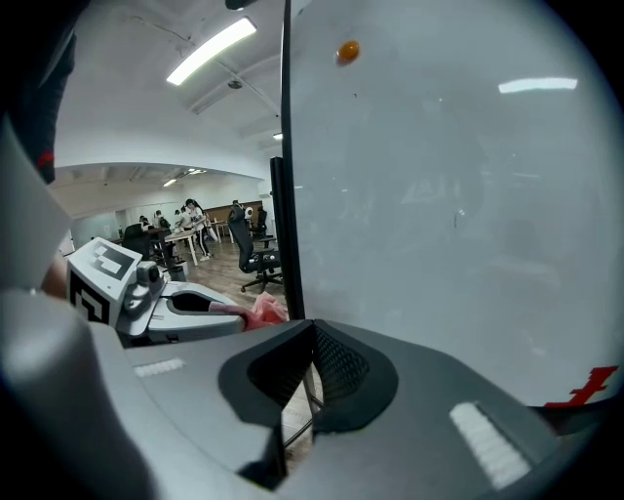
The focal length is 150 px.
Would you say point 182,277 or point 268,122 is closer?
point 182,277

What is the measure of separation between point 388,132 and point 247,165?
4.791 m

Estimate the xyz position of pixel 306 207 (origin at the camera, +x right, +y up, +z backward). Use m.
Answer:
(-0.017, 0.079, -0.274)

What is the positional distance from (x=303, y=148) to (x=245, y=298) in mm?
2096

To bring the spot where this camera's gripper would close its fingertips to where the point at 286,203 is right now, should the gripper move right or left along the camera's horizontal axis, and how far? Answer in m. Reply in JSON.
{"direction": "left", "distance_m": 0.054}

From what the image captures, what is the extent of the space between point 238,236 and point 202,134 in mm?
2927

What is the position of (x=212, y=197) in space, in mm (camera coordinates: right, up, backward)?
(-4253, 2088, -5112)

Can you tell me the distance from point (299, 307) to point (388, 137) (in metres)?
0.404

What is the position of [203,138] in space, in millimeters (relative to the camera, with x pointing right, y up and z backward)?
(-2500, 2456, -2318)

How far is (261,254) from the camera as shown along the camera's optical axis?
1686 mm

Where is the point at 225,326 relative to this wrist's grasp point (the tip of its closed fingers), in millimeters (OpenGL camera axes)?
(-82, -24, -15)

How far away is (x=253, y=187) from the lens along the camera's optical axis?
4.755 m

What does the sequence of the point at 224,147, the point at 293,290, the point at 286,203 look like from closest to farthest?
the point at 286,203 → the point at 293,290 → the point at 224,147

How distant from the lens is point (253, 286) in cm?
215.2

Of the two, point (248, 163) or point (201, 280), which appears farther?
point (248, 163)

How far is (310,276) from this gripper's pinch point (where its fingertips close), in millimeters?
219

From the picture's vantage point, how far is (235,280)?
2344 mm

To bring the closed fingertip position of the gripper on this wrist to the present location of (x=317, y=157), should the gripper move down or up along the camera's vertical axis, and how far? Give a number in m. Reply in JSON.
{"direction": "up", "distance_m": 0.208}

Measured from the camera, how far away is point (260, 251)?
1690 millimetres

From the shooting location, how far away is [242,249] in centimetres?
172.4

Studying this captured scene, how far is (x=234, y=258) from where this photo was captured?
341.0 cm

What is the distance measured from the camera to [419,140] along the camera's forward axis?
0.486 feet

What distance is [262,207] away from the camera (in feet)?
16.332

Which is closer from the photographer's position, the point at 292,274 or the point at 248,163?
the point at 292,274

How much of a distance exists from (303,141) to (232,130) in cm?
461.6

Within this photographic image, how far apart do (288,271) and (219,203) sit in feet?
20.950

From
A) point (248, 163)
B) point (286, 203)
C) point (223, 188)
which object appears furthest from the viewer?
point (223, 188)
